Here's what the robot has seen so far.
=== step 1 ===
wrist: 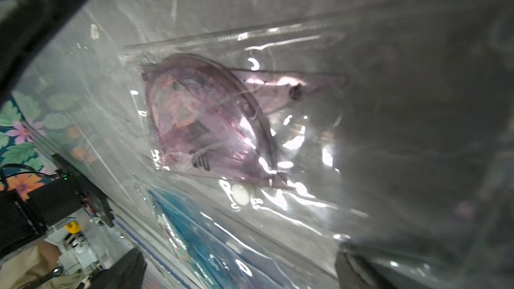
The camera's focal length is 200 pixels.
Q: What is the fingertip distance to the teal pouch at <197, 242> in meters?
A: About 0.094 metres from the teal pouch at <197, 242>.
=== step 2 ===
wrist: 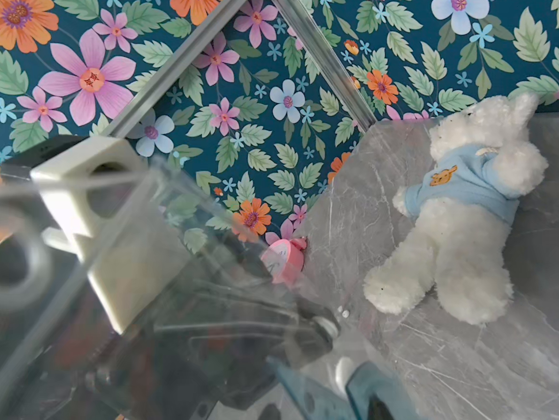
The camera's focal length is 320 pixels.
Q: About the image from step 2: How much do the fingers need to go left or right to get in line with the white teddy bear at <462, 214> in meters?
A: About 0.164 metres right.
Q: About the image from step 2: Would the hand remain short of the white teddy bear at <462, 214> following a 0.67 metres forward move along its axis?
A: no
